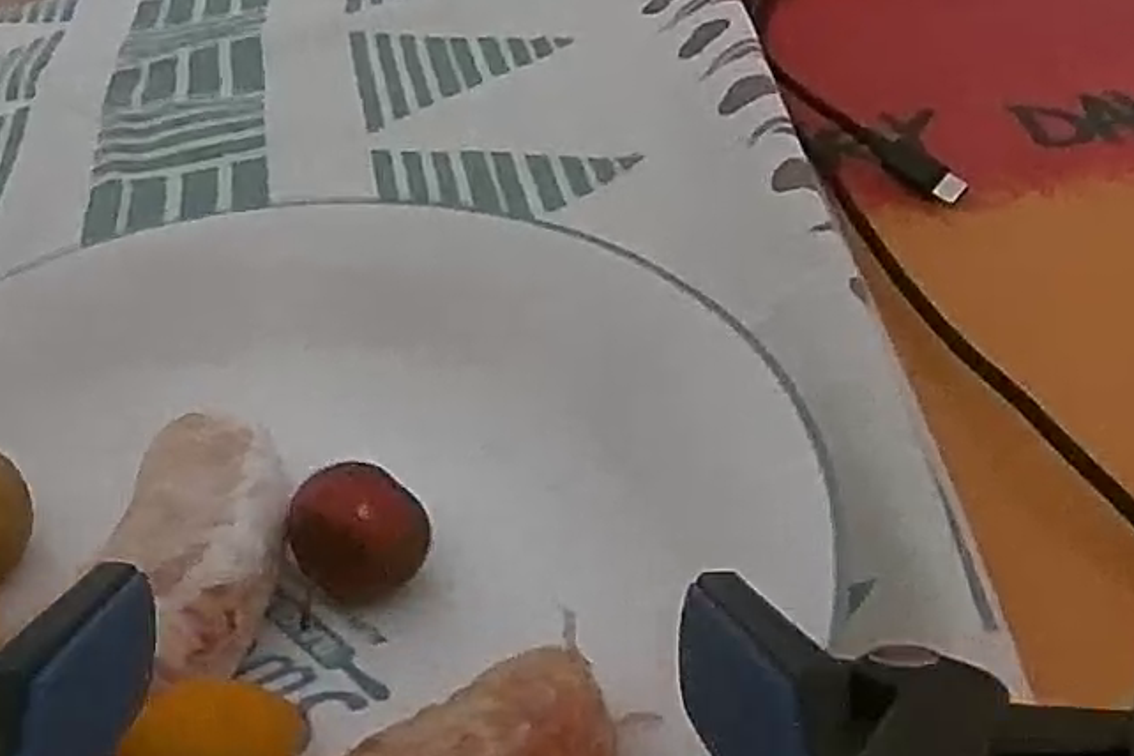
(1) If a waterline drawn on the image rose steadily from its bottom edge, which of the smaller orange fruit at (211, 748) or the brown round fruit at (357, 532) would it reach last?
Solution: the brown round fruit
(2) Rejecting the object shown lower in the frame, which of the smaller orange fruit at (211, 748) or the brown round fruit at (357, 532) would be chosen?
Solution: the brown round fruit
